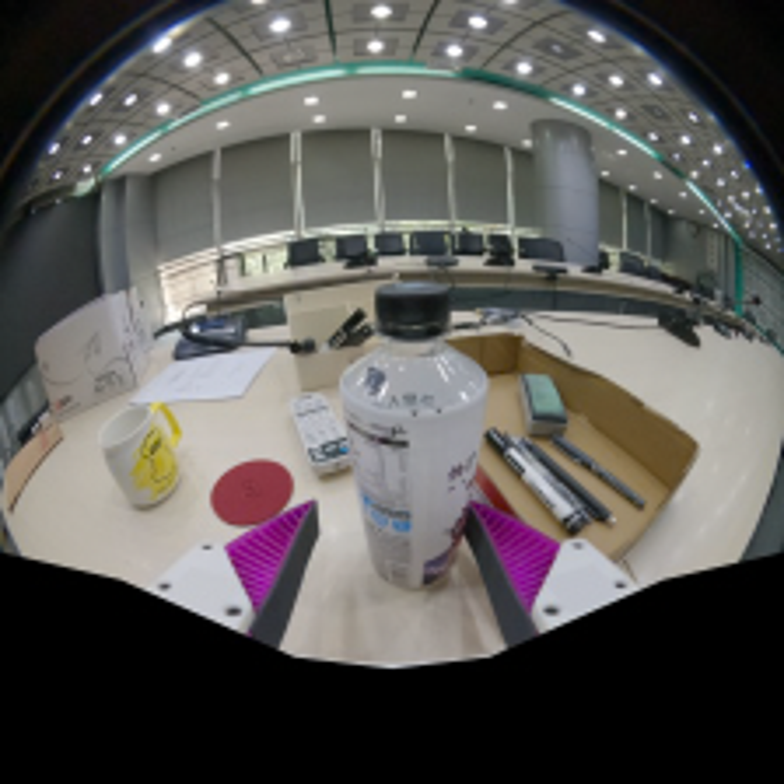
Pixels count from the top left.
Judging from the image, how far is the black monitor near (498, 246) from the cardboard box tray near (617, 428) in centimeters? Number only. 555.2
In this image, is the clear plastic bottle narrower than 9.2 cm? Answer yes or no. yes
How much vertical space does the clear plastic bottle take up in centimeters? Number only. 19.2
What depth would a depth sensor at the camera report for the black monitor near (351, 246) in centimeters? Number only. 439.4
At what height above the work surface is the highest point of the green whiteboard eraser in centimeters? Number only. 3.7
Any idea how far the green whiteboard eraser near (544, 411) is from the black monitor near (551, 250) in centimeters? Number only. 347.8
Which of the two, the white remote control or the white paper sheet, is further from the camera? white paper sheet
